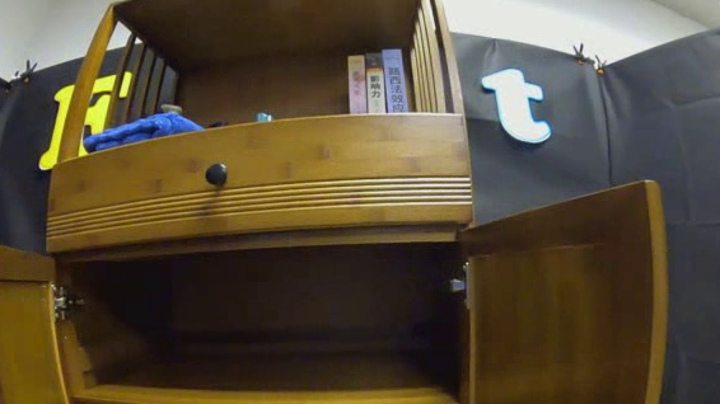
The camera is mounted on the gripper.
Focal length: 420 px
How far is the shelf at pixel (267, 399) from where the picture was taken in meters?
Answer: 0.447 metres.
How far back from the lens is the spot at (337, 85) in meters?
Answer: 0.892 metres.
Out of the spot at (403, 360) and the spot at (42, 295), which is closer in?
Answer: The spot at (42, 295).
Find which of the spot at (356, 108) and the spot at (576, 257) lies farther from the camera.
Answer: The spot at (356, 108).
